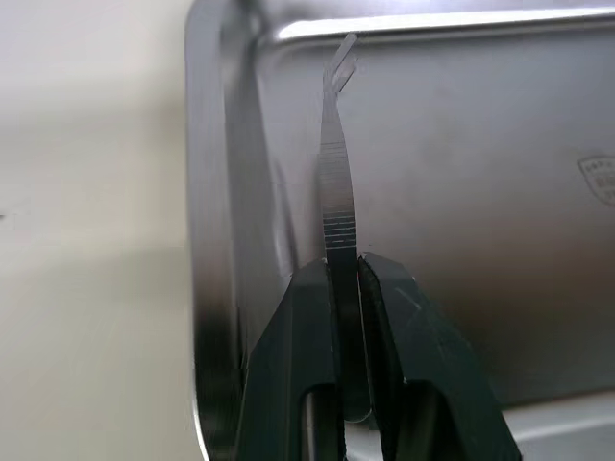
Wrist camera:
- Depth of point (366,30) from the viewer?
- 180 mm, roughly.
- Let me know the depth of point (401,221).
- 131 mm, roughly.
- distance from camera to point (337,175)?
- 100 mm.
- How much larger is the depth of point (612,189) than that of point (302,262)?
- Around 31 mm, I think.
